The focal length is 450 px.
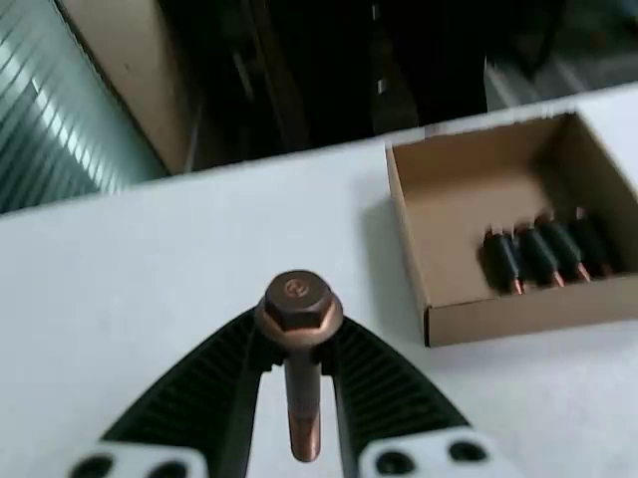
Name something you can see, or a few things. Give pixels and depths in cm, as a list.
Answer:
- copper bolt (301, 307): 11.3 cm

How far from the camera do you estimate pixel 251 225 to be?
0.422m

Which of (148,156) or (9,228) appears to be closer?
(9,228)

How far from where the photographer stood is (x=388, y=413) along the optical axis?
0.088 meters

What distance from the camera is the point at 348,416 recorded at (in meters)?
0.089

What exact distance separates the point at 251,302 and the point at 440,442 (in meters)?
0.297

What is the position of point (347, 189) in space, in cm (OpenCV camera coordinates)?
(2.6, -4.6, 42.5)

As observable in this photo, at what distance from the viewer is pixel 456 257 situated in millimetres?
349

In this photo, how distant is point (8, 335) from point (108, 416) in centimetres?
14.6

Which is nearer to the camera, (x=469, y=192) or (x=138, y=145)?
(x=469, y=192)

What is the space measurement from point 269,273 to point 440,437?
1.007ft

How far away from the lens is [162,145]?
1.190 m

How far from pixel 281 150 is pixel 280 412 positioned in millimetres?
1400

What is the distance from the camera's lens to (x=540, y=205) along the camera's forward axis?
363 mm

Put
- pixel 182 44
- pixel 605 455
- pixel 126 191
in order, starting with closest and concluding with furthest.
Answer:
1. pixel 605 455
2. pixel 126 191
3. pixel 182 44

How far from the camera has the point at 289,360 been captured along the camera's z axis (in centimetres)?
12.2

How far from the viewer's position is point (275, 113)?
1.241 metres

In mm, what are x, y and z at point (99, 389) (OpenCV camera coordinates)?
(-166, 115, 341)
